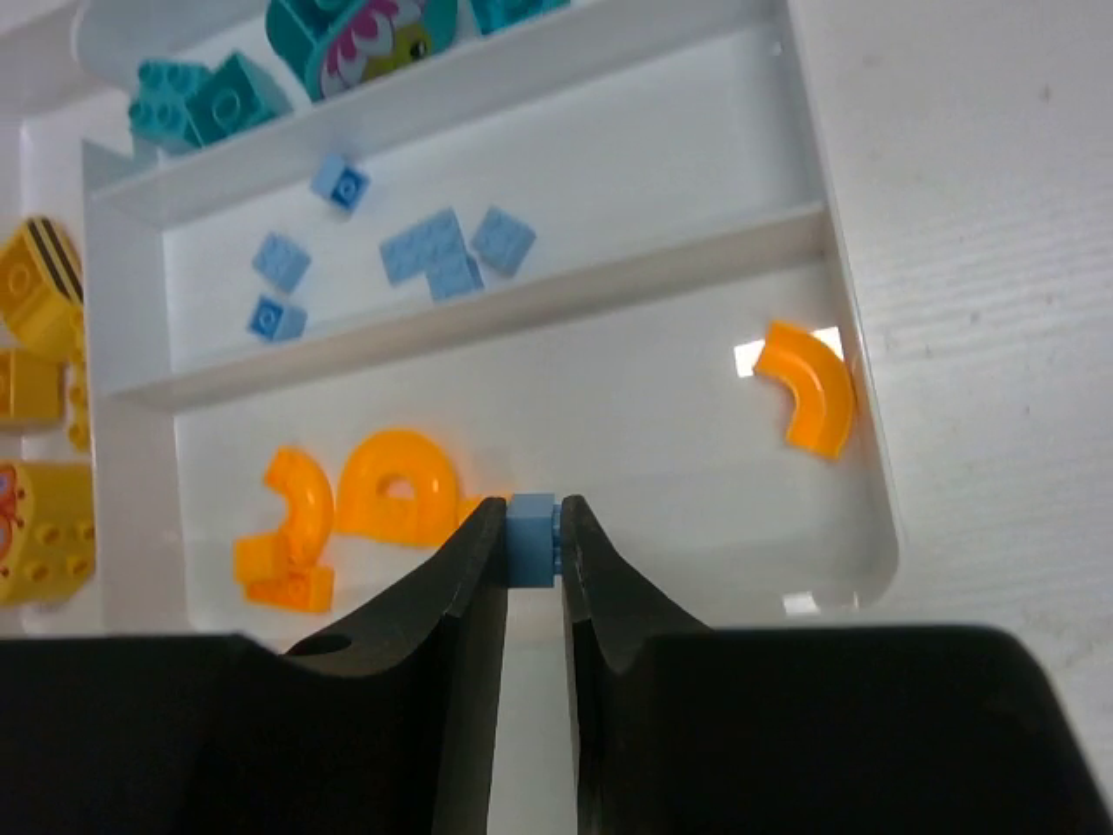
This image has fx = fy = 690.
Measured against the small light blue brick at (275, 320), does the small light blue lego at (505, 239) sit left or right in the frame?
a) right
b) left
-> a)
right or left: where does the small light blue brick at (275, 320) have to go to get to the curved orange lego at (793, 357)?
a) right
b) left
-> a)
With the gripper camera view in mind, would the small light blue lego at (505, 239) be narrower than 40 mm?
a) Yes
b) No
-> a)
